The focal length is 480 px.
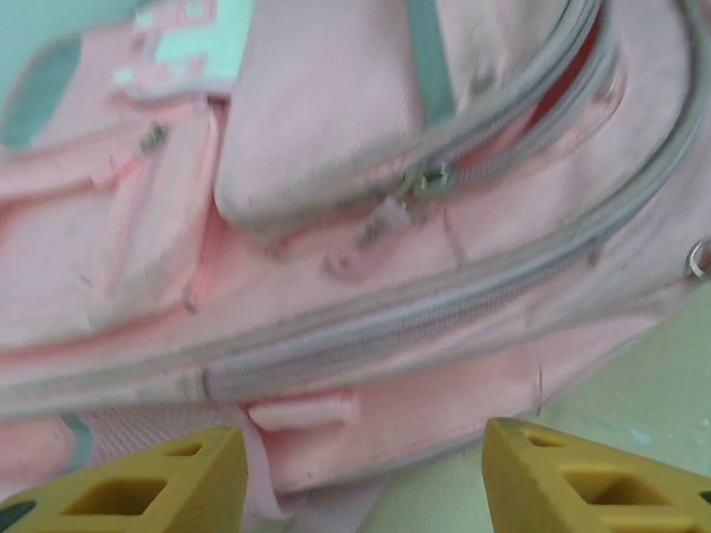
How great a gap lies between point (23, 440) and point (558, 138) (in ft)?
0.718

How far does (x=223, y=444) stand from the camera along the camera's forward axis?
82 millimetres

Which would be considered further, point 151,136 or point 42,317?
point 151,136

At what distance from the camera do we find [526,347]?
0.170 metres

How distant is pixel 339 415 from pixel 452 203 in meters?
0.078

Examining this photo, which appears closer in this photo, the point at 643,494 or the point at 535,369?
the point at 643,494

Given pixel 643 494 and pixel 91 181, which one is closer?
pixel 643 494

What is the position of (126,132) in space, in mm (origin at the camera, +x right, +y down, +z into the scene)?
(-115, -67, 240)

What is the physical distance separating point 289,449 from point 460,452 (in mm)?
72

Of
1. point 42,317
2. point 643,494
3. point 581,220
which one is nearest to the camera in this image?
point 643,494

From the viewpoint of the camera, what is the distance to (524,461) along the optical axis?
0.072 meters

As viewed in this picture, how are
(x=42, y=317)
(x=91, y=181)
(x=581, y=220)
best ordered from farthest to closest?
(x=91, y=181) > (x=42, y=317) > (x=581, y=220)

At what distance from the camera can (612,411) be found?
0.632 feet

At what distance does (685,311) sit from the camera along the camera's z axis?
0.675 feet

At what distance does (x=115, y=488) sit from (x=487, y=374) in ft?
0.426

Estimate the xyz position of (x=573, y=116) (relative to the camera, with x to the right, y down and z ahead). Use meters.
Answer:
(0.068, -0.046, 0.148)

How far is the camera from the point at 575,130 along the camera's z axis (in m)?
0.150

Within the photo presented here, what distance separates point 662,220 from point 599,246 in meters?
0.024

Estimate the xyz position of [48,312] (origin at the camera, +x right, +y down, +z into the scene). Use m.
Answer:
(-0.117, 0.018, 0.182)

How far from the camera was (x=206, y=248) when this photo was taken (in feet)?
0.618

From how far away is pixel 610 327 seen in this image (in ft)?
0.550

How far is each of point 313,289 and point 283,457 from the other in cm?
7.2

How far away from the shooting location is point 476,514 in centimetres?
18.6
